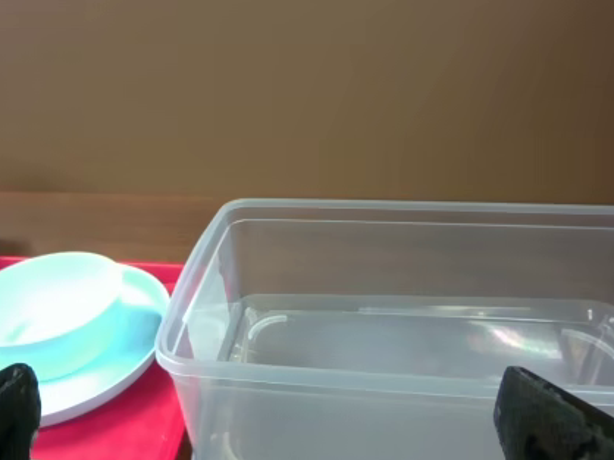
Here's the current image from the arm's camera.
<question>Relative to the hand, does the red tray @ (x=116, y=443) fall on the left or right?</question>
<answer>Left, that's it.</answer>
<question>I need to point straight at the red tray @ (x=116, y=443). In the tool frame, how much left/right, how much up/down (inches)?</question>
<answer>The gripper should go 4 inches left and 7 inches down.</answer>
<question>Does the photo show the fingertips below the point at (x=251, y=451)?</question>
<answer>No.</answer>
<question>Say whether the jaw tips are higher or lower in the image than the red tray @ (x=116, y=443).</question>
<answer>The jaw tips are higher in the image.</answer>
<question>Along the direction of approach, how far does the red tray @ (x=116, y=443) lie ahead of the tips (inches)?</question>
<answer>Roughly 5 inches ahead of the tips.</answer>
